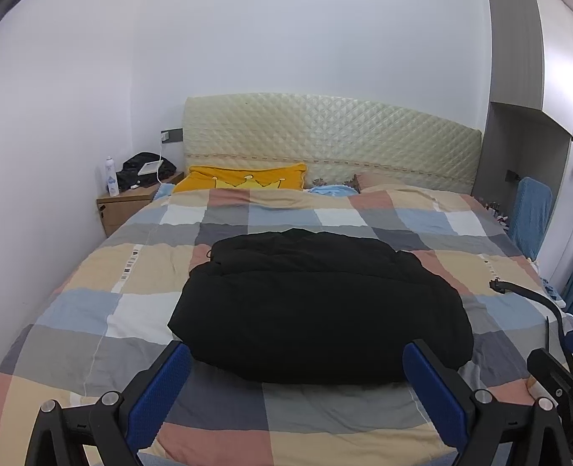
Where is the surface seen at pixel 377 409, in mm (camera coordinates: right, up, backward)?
(147, -281, -327)

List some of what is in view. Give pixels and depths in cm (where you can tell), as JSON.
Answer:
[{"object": "blue chair", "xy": [529, 217]}, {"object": "yellow pillow", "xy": [238, 179], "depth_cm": 120.9}, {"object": "nightstand", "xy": [129, 204], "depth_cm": 120.9}, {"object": "padded headboard", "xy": [331, 137], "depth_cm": 131.6}, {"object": "checked bedspread", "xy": [91, 276], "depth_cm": 61.8}, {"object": "large black garment", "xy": [318, 305], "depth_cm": 35.4}]

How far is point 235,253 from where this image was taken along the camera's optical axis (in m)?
0.478

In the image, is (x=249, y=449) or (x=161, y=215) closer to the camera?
(x=249, y=449)

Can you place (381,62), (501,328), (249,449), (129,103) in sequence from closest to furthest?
(249,449) → (501,328) → (381,62) → (129,103)

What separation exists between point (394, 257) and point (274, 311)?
30.0cm

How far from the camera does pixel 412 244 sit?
84.8cm

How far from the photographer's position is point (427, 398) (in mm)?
73

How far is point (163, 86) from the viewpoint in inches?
51.81

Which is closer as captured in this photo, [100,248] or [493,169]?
[100,248]

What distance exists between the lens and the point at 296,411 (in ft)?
1.092

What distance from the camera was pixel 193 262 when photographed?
707mm

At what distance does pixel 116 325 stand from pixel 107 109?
4.550 feet

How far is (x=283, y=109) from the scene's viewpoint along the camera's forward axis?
1270mm

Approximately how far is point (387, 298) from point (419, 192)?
942mm

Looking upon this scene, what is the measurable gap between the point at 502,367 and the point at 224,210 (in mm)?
1051

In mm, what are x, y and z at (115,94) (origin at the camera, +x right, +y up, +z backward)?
(-1066, 905, -1189)

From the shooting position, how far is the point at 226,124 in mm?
1316
